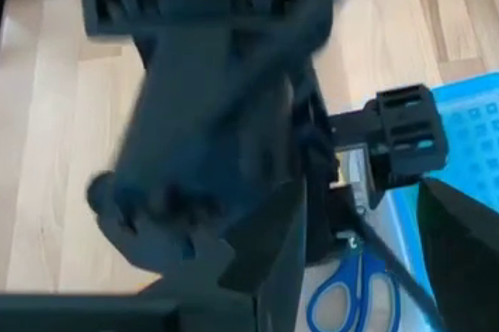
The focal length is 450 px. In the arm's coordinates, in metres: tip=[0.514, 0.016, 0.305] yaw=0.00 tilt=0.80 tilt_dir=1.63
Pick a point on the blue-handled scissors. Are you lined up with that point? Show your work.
Blue-handled scissors: at (363, 266)
Going straight down, the gripper lands at: (350, 291)
Gap right in the image ≈ 0.011 m
Gap up in the image ≈ 0.019 m
Image right, in the arm's axes = (cos(yaw), sin(yaw)) = (cos(0.00), sin(0.00)) = (1.000, 0.000)
Image up, in the arm's axes = (-sin(yaw), cos(yaw)) = (0.000, 1.000)
Move = gap right × image right + gap up × image up = 0.011 × (1.000, 0.000) + 0.019 × (0.000, 1.000) = (0.011, 0.019) m
Target = tip + move = (0.514, 0.016) + (0.011, 0.019) = (0.525, 0.035) m
Distance to move = √(0.011² + 0.019²) = 0.022 m
Lined up (within 0.02 m)? 0.022 ≥ 0.02, so no
